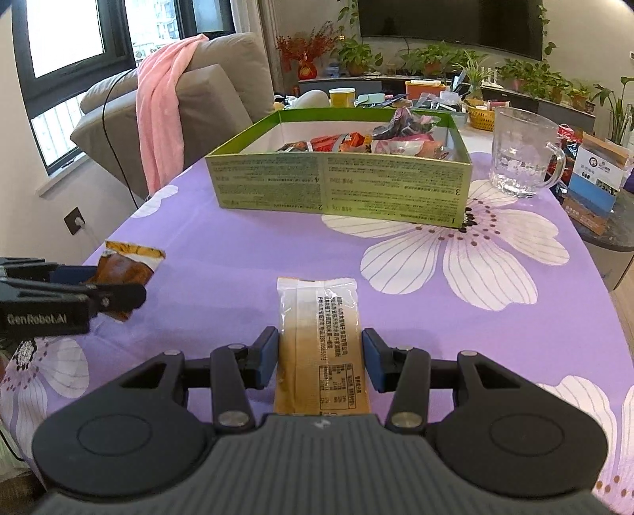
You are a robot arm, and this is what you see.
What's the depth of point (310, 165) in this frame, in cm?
Close to 26.8 cm.
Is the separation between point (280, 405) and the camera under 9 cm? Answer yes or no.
no
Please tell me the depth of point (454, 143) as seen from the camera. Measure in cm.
About 31.6 cm from the camera.
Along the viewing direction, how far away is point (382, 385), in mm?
I'd say 95 mm.
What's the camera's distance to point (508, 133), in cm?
Maybe 26.5 cm.
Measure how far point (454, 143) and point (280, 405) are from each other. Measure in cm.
Best guess: 34.2 cm.
